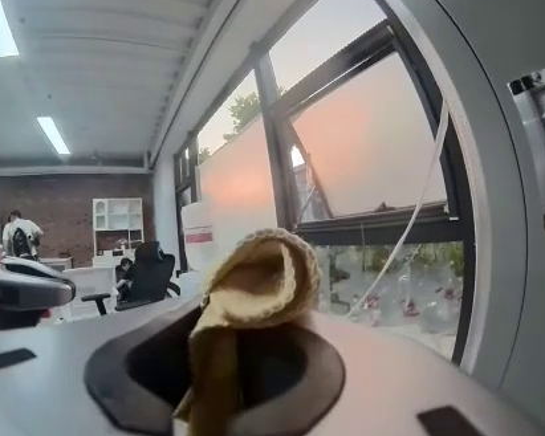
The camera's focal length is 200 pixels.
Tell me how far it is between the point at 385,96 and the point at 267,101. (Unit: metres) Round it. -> about 0.8 m
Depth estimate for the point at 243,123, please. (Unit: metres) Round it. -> about 1.7 m
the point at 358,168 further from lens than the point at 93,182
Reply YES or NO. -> NO
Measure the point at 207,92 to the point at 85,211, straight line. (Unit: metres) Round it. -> about 3.2 m
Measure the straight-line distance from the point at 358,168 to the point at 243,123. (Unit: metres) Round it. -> about 1.1 m
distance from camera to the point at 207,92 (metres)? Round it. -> about 1.8 m
